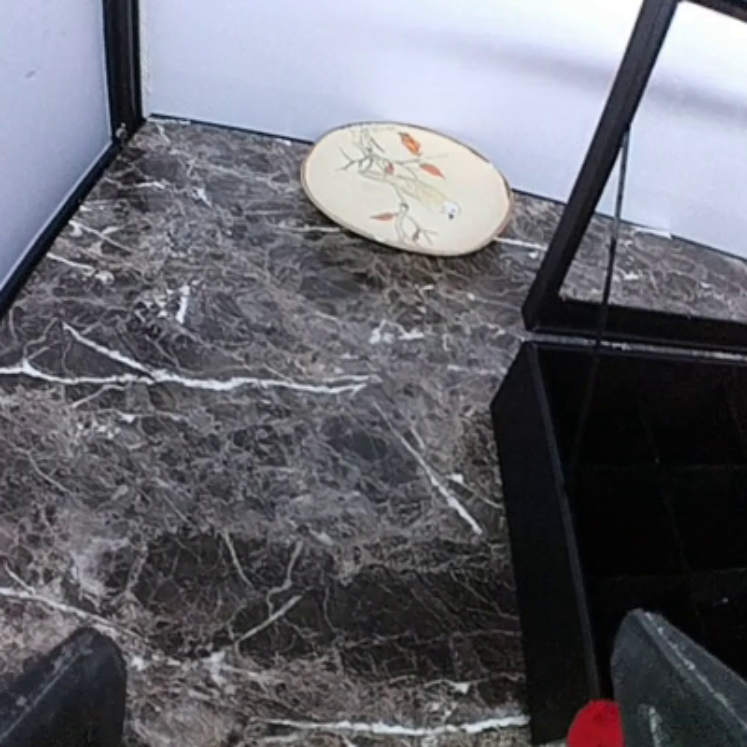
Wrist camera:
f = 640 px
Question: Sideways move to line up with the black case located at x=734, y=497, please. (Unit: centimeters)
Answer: right: 25.8

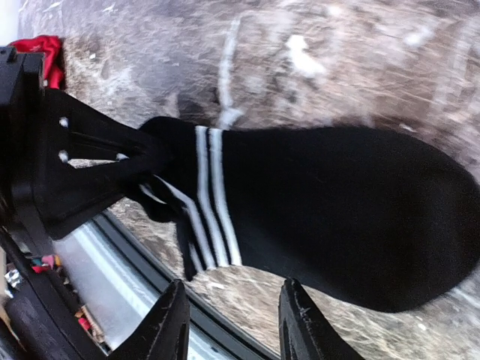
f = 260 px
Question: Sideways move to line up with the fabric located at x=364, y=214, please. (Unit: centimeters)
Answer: right: 5.0

